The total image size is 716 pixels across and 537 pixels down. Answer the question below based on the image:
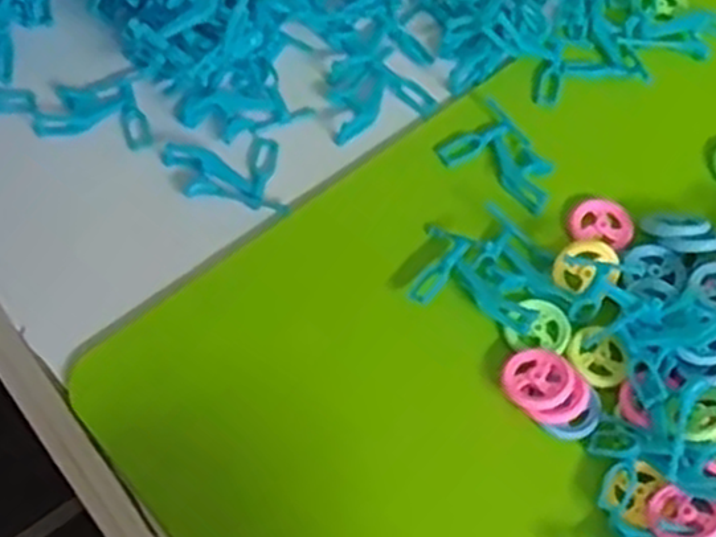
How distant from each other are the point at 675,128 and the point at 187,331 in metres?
0.263

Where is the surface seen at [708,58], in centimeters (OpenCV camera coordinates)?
(17.8, -10.6, 51.6)

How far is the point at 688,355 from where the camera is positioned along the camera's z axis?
42.1cm

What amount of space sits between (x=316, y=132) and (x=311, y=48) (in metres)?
0.049

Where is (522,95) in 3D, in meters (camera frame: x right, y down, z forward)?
(0.081, -0.085, 0.496)

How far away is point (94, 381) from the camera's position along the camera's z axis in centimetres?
40.3

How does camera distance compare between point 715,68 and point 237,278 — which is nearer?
point 237,278

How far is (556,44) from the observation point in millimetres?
507

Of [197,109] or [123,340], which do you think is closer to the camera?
[123,340]

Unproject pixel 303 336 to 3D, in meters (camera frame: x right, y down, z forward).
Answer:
(-0.024, 0.030, 0.421)

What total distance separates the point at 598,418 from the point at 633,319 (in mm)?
45

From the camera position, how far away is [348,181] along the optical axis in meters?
0.467

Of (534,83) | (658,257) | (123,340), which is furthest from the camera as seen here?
(534,83)

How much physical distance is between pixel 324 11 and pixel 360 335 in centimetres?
17.8

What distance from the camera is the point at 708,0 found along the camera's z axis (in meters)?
0.528

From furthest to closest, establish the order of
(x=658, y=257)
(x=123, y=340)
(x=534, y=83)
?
(x=534, y=83) > (x=658, y=257) > (x=123, y=340)

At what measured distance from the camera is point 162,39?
43.9 centimetres

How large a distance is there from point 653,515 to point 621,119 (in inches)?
7.91

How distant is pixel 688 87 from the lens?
0.507 meters

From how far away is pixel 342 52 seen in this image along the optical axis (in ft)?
1.634

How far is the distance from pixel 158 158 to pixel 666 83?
0.845ft

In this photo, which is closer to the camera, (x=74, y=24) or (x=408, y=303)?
(x=408, y=303)

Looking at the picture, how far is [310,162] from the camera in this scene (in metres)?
0.471
